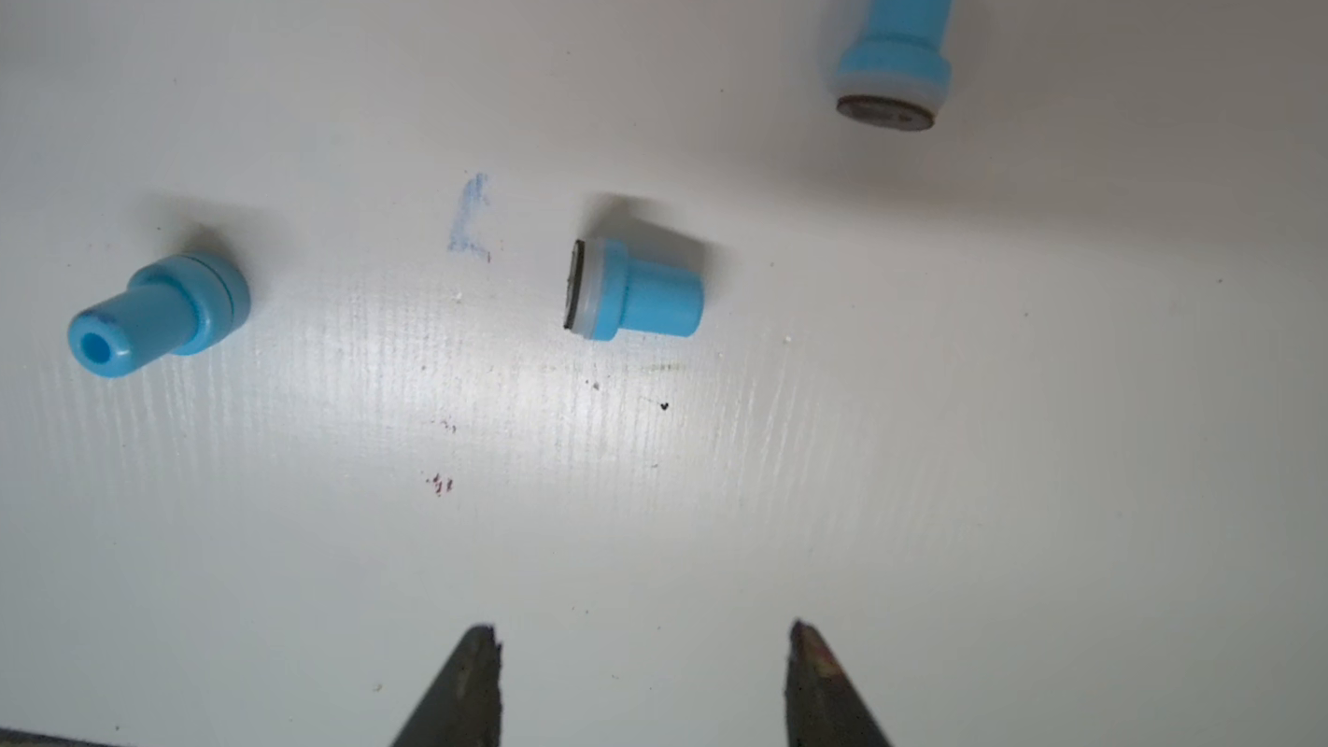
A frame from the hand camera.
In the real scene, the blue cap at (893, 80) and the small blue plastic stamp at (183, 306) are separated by 19.1 centimetres, point to point.
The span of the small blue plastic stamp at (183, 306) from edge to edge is 2.4 centimetres.
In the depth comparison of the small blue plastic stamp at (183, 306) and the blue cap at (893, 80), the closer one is the blue cap.
